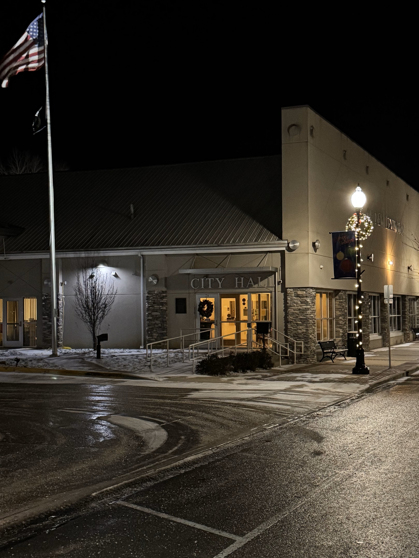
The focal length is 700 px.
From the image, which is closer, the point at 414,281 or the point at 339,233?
the point at 339,233

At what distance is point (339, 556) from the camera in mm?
5906

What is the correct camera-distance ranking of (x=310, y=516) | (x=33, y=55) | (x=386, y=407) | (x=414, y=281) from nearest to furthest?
(x=310, y=516), (x=386, y=407), (x=33, y=55), (x=414, y=281)

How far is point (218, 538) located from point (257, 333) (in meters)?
20.5

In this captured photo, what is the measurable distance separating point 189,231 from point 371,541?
23684 millimetres

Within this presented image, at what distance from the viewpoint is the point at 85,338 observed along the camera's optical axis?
99.7 feet

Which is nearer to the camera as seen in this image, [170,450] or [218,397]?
[170,450]

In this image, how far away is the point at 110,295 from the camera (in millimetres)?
29770

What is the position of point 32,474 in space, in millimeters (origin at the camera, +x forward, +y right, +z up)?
(9053, -2292, -2538)

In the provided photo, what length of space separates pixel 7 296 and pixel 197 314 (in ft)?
29.7

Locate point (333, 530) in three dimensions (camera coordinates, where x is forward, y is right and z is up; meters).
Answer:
(6.61, 1.17, -2.37)

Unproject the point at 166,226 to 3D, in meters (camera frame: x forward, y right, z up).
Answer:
(30.21, -1.86, 2.26)

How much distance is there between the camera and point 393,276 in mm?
38972

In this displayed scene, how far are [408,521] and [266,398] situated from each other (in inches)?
389

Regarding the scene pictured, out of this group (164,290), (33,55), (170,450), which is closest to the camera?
(170,450)

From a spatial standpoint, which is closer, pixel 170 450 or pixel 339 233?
pixel 170 450

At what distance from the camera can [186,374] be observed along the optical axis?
21.9 m

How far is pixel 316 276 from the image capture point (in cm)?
2754

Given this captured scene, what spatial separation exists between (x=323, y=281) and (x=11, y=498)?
21659 mm

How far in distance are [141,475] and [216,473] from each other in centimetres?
97

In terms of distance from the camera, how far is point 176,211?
102 feet

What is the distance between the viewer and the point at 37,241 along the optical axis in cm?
3127

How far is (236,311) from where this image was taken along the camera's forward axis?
93.2ft
